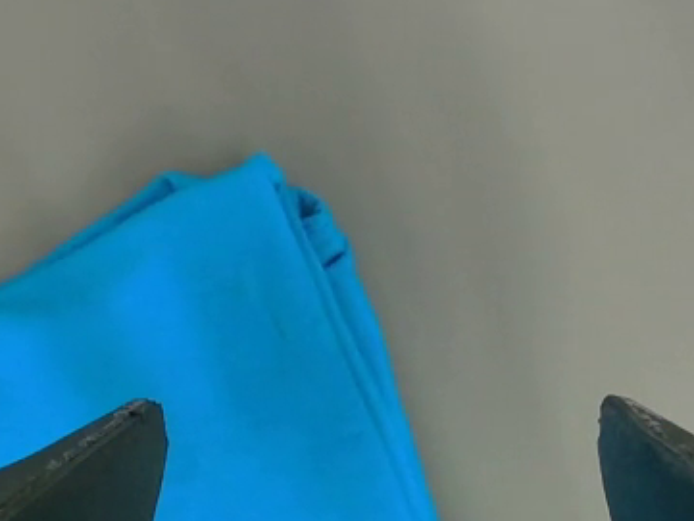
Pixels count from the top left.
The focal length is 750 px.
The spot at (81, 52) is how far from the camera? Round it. 26 cm, roughly.
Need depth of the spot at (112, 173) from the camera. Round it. 26 cm.
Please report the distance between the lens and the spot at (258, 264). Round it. Its depth is about 23 cm.
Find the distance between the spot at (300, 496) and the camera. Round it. Estimated at 23 cm.
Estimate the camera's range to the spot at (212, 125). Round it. The spot at (212, 125) sits about 25 cm away.
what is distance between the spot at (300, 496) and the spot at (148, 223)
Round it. approx 10 cm
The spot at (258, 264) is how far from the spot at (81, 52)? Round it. approx 10 cm
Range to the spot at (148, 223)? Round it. Its depth is about 23 cm.
